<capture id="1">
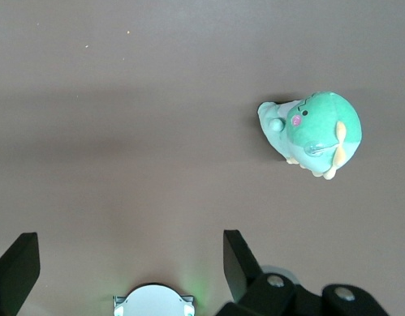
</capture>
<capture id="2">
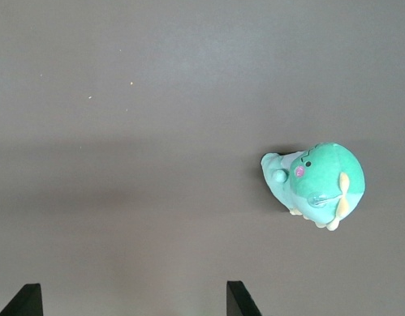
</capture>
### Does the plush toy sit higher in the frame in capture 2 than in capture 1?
no

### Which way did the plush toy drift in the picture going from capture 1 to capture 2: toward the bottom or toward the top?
toward the bottom

